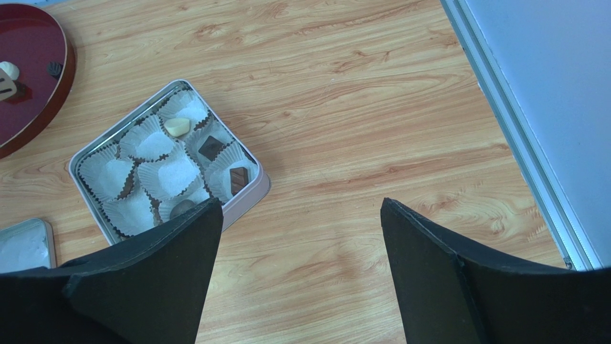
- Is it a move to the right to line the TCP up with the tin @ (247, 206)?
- No
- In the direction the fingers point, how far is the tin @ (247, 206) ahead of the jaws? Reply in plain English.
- To be level with the tin @ (247, 206), the gripper must still advance 12.3cm.
